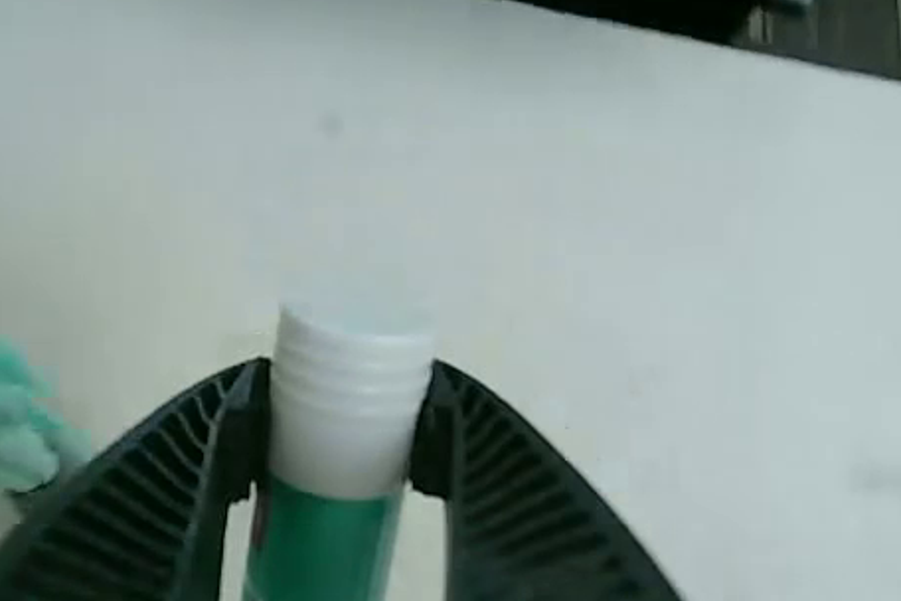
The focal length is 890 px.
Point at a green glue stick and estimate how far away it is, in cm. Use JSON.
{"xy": [350, 376], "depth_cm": 12.1}
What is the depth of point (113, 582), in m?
0.087
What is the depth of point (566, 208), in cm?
42.4
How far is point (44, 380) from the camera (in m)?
0.382
